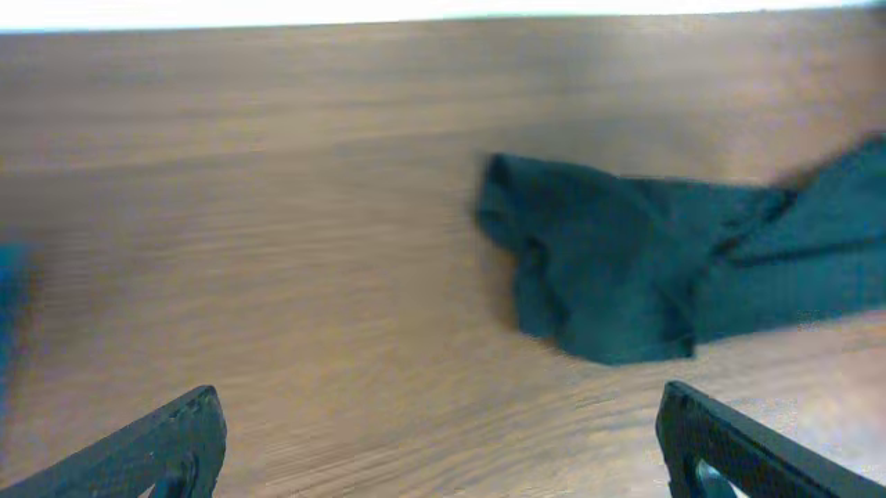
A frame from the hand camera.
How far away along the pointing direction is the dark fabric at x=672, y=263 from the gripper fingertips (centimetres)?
25.9 centimetres ahead.

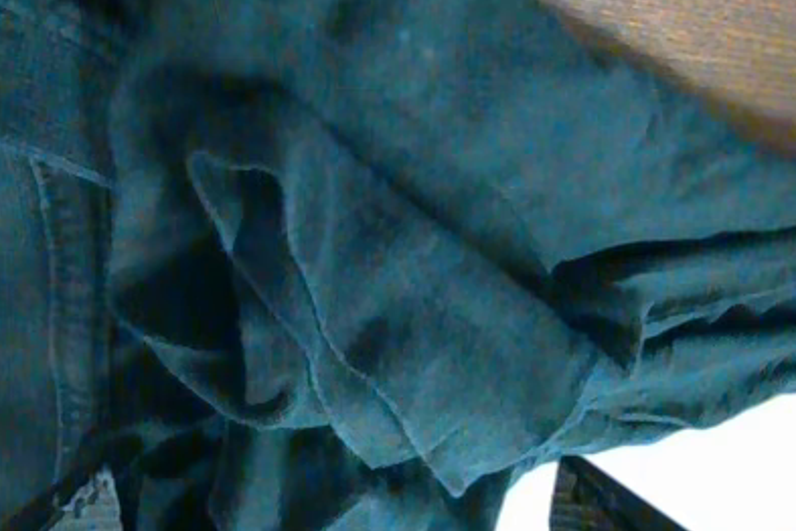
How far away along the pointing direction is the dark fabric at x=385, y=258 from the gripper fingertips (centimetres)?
5.3 centimetres ahead.

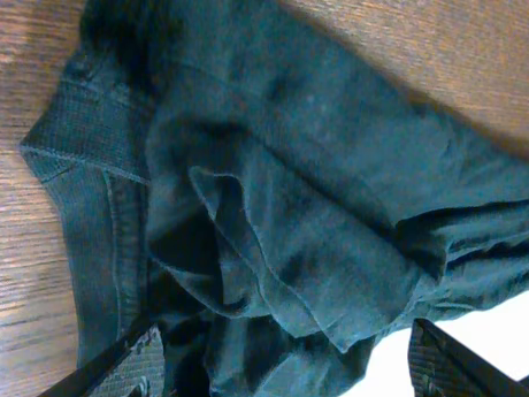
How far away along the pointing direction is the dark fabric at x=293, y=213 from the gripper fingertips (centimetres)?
4.6 centimetres ahead.

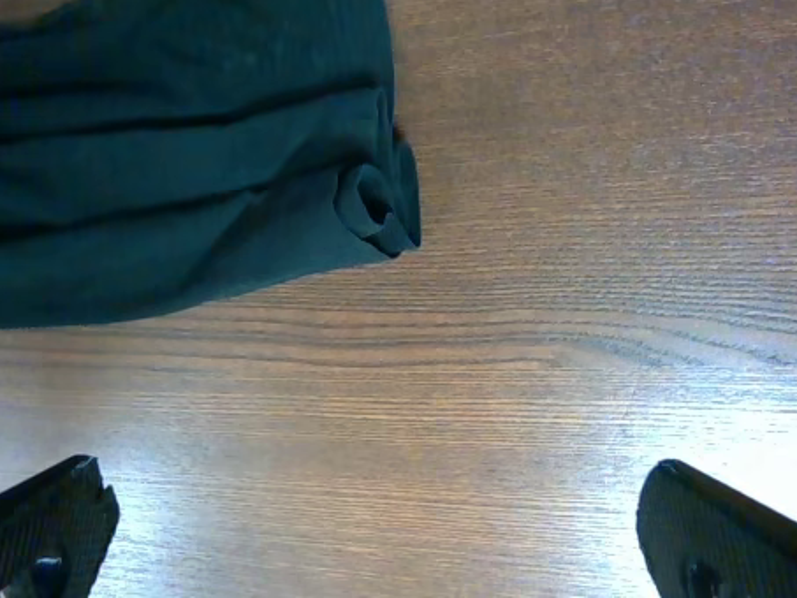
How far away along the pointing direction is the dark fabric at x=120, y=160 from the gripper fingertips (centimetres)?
21.7 centimetres ahead.

